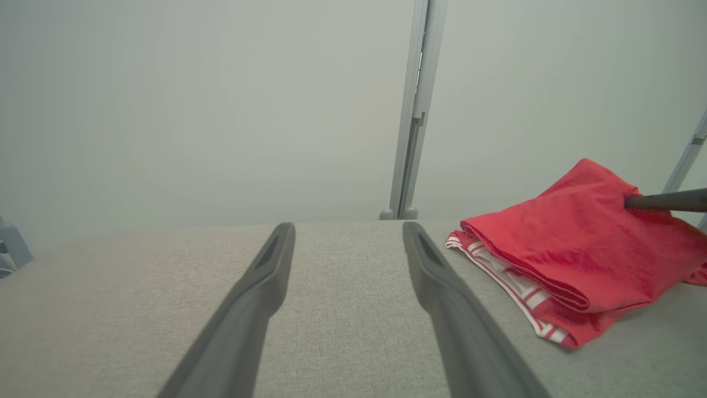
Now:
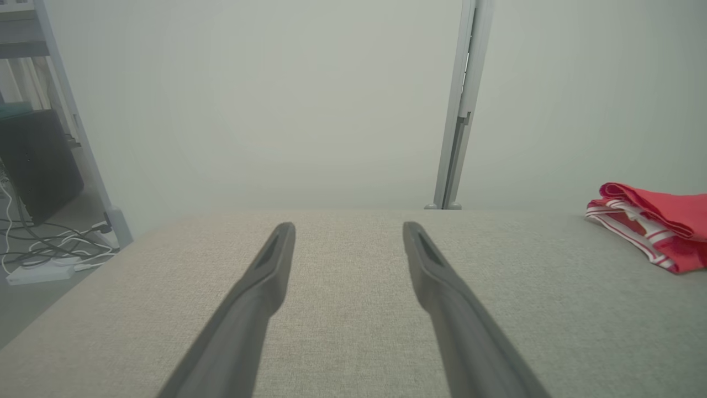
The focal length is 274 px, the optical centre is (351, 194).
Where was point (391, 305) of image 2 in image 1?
[333, 366]
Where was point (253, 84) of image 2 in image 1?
[176, 74]
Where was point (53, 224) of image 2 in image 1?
out of view
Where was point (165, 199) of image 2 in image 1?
[71, 213]
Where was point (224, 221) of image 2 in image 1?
[128, 247]
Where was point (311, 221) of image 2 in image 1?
[241, 243]
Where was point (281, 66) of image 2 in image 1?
[211, 54]
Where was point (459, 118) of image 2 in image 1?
[414, 119]
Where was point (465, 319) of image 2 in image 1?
on the gripper
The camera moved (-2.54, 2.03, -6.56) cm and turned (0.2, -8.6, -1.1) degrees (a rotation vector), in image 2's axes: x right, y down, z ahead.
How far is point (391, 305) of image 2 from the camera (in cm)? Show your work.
Same point in image 1: (333, 366)
Lens distortion: small
With the camera's turn undone = (333, 366) rotated by (-0.2, 8.6, 1.1) degrees = (371, 367)
Disparity in y = 367 - 305 = 62 px
Pixels from centre = 367 - 194 = 173 px
Depth = (focal length * move down - pixels from centre * move ahead) / disparity = (274 * 2.03 - 173 * (-6.56)) / 62 = (556.22 - (-1134.88)) / 62 = 1691.1 / 62 = 27.3 cm
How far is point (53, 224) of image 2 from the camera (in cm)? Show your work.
Same point in image 1: out of view, so can't triangulate
Depth by eye ≈ 121.2 cm
